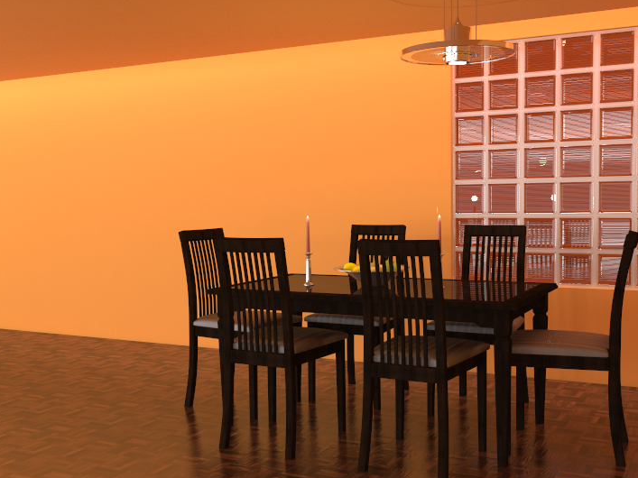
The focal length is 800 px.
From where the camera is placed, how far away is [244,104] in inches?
189

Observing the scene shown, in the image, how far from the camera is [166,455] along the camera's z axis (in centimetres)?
293

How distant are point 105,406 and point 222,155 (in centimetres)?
183

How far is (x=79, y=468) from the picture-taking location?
2800 millimetres

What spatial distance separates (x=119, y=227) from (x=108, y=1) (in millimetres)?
2403

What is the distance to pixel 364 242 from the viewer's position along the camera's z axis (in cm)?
265

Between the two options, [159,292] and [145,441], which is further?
[159,292]

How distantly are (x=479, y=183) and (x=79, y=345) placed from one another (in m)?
2.76

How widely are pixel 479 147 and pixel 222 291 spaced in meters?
1.82

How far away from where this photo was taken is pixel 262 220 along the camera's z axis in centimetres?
479

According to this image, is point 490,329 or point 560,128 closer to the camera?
point 490,329

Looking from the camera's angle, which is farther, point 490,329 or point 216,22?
point 216,22

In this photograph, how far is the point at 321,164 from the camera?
4.59 meters

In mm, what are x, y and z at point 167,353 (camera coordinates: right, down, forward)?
(-928, 699, 4875)

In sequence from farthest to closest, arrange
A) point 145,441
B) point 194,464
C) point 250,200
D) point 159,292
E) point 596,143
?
point 159,292 → point 250,200 → point 596,143 → point 145,441 → point 194,464

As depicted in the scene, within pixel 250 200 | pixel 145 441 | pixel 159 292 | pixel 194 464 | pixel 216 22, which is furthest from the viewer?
pixel 159 292

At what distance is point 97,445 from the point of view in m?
3.06

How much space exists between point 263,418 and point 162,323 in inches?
77.3

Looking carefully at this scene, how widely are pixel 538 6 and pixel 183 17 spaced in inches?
58.6

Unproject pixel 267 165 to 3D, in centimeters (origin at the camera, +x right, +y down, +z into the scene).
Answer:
(-31, -44, 475)

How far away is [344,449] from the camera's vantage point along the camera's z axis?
9.75 feet

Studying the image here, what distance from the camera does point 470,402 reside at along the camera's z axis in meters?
3.62

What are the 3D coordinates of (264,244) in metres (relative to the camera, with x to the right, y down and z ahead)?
(-0.19, 0.02, 2.83)
